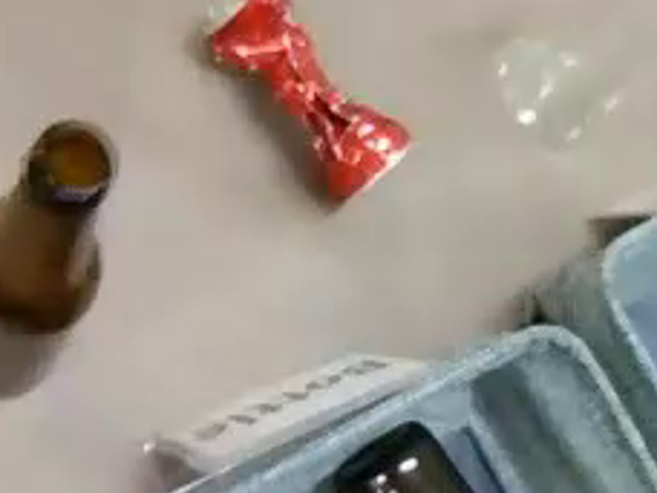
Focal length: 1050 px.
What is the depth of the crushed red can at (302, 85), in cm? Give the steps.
True size ~ 11.7 cm
Edge pixels: (232, 4), (378, 174)
Size in the image = sqrt((378 - 232)**2 + (174 - 4)**2) = 224 px
Depth = focal length * true size / size in the image = 1050 * 11.7 / 224 = 54.8 cm
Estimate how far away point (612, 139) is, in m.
0.669
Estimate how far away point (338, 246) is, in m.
0.554
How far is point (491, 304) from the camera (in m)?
0.586
